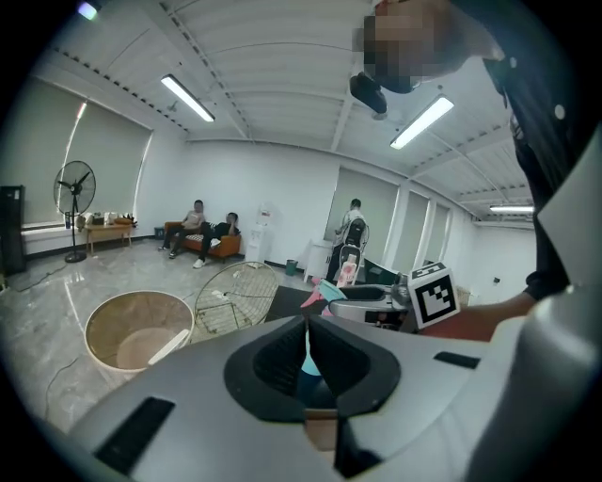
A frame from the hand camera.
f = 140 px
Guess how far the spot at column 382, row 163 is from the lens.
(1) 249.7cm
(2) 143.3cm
1
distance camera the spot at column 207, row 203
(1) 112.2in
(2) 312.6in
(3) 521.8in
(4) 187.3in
1
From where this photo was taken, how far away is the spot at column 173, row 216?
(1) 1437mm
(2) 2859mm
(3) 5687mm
2
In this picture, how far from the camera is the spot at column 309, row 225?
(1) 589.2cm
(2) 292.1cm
2
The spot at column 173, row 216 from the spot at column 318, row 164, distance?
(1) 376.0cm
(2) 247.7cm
1
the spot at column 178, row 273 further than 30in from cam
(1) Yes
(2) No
1
